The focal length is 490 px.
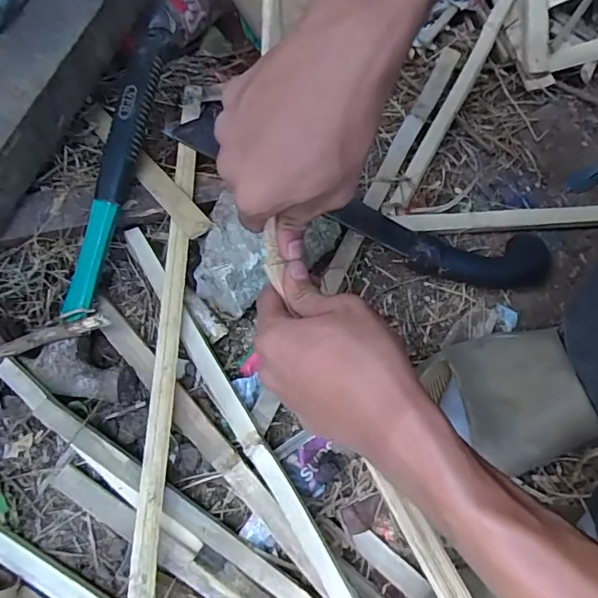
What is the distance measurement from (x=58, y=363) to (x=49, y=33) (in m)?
0.27

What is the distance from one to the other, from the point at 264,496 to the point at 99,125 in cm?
38.2

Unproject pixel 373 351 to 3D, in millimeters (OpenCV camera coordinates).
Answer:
(38, 27, 244)

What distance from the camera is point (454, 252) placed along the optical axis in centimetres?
44.4

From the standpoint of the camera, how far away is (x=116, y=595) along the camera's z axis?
0.36 meters

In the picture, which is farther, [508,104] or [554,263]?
[508,104]

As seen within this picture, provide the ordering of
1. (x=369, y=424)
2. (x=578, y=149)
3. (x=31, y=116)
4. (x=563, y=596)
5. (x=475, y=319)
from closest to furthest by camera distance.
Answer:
(x=563, y=596) → (x=369, y=424) → (x=31, y=116) → (x=475, y=319) → (x=578, y=149)

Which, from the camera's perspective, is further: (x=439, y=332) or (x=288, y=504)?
(x=439, y=332)

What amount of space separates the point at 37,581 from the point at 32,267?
0.807ft

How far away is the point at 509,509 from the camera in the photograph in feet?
0.67

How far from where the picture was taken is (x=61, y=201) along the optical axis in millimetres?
429

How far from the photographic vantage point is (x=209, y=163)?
0.47 meters

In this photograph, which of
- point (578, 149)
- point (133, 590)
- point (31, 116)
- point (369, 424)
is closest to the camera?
point (369, 424)

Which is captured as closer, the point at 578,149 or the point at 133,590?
the point at 133,590

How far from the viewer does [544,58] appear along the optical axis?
1.865ft

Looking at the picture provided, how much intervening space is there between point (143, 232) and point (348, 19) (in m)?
0.28

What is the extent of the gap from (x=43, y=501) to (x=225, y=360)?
174mm

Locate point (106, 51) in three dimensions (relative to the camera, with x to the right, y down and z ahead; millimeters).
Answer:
(-178, -229, 450)

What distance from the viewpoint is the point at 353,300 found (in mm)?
276

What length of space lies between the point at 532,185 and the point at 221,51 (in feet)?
1.26

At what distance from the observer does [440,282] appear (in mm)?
463

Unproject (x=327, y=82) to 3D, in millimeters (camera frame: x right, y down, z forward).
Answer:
(13, -103, 231)

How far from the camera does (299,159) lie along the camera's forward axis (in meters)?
0.24
